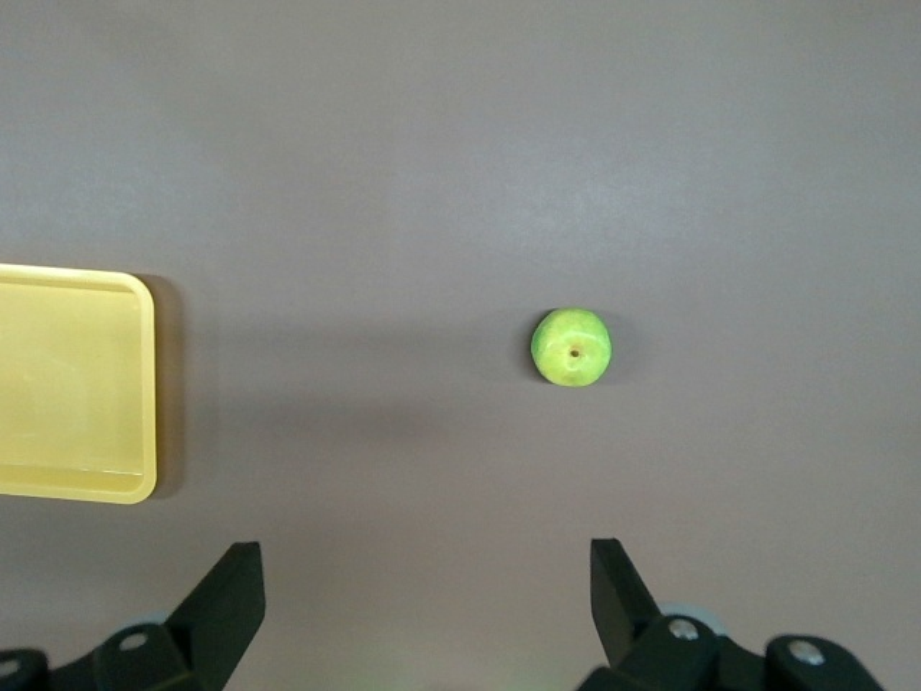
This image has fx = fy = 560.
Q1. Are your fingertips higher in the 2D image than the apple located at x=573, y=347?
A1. No

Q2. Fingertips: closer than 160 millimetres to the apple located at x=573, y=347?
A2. No

